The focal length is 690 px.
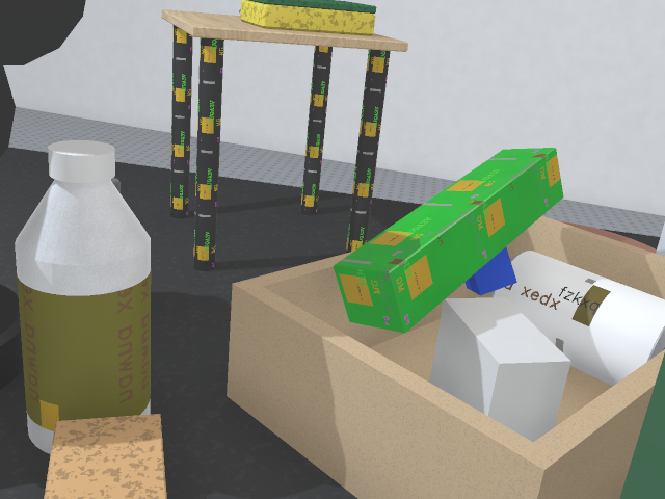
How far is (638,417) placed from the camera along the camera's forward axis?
1.092 feet

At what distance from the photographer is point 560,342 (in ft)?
1.535

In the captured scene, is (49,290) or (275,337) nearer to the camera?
(49,290)

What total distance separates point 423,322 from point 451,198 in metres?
0.117

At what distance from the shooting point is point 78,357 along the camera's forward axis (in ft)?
1.098

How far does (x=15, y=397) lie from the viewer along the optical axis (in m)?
0.399

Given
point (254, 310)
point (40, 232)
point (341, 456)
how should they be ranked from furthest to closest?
1. point (254, 310)
2. point (341, 456)
3. point (40, 232)

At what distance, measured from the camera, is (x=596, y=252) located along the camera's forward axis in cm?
53.8

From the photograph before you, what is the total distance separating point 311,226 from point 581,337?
1.109ft

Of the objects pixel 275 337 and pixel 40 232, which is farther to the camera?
pixel 275 337

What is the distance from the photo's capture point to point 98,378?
1.123 feet

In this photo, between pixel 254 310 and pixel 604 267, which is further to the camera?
pixel 604 267

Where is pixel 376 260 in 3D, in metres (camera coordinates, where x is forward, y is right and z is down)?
(0.392, 0.025, 0.006)

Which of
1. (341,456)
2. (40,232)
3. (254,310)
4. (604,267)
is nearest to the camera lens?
(40,232)

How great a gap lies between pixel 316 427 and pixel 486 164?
0.236 meters

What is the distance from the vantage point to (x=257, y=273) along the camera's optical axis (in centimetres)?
59.7

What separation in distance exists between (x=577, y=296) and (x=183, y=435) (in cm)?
26.8

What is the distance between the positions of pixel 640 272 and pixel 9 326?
1.420 ft

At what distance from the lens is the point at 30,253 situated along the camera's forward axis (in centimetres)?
32.1

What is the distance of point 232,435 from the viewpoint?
387 mm

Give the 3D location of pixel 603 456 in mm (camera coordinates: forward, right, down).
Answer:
(313, 122, 94)

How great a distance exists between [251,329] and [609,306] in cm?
23.3

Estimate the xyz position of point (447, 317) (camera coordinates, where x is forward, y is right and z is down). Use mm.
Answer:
(424, 70, 42)
